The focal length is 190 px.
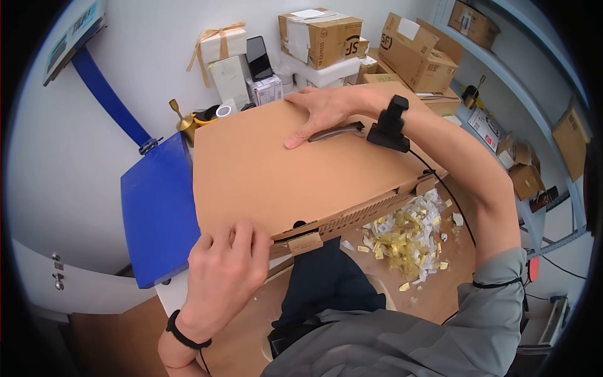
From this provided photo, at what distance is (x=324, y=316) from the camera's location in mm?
456

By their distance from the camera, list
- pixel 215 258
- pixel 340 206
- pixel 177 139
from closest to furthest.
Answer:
pixel 215 258 → pixel 340 206 → pixel 177 139

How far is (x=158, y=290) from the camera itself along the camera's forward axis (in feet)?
1.308

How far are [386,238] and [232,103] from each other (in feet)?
3.492

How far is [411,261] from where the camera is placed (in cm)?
104.2

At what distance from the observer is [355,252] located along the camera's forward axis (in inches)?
44.81

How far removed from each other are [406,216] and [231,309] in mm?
1174

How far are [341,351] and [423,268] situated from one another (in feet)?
3.416

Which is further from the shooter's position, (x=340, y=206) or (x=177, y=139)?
(x=177, y=139)

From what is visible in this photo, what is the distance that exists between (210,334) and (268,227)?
16.8 cm

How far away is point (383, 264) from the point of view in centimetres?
109.8

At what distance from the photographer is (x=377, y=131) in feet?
0.892

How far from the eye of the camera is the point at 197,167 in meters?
0.298

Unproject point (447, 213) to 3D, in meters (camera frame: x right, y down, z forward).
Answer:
(1.105, 0.199, 1.176)

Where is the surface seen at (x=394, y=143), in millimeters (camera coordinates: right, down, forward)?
(140, -68, 268)

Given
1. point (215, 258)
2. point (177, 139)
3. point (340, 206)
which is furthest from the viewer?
point (177, 139)

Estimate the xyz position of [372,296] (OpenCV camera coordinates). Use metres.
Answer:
(0.232, 0.365, 0.542)

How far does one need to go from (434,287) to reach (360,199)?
127.2cm

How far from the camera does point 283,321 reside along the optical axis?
50.2cm

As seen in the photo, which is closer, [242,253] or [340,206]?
[242,253]

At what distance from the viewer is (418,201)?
1.132 metres

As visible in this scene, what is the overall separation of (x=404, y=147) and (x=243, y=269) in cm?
27.5
